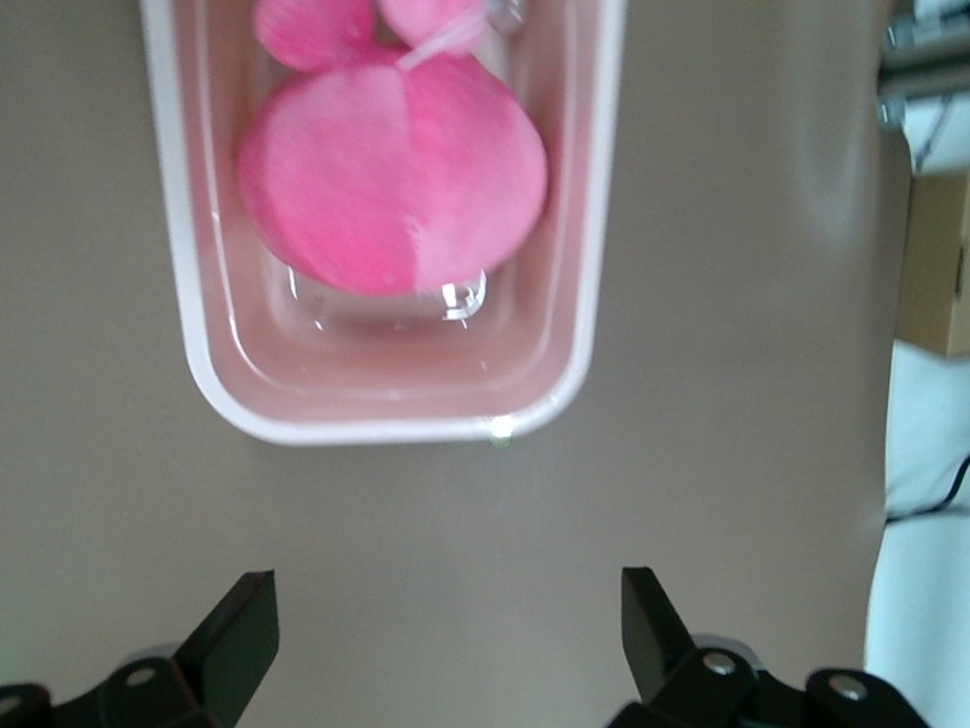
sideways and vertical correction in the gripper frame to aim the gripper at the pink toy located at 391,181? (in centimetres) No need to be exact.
The gripper should go 4 cm left and 15 cm up.
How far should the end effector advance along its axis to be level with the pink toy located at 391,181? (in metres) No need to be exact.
Roughly 0.19 m ahead of the tips.
